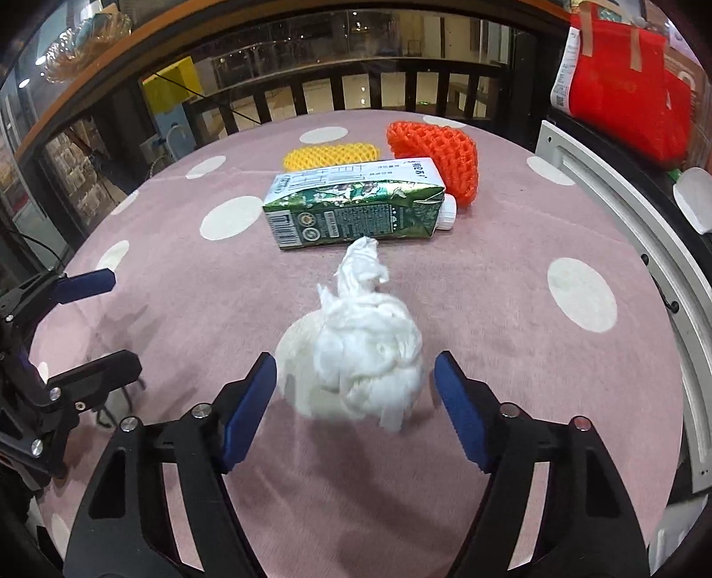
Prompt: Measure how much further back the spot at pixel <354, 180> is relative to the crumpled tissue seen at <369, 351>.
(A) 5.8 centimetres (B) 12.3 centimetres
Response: A

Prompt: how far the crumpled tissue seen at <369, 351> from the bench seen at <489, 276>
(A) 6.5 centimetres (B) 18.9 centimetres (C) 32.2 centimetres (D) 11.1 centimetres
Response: D

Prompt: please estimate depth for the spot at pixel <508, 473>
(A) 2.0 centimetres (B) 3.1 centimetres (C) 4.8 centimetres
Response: C

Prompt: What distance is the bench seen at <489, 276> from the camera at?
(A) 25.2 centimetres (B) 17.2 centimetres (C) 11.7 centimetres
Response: B

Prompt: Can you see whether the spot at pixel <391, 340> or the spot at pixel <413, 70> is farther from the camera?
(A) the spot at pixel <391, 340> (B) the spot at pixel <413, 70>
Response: B

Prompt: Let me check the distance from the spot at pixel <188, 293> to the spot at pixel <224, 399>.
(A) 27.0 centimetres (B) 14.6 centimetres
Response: B

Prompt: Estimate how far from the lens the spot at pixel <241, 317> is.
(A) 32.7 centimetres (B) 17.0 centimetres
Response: B

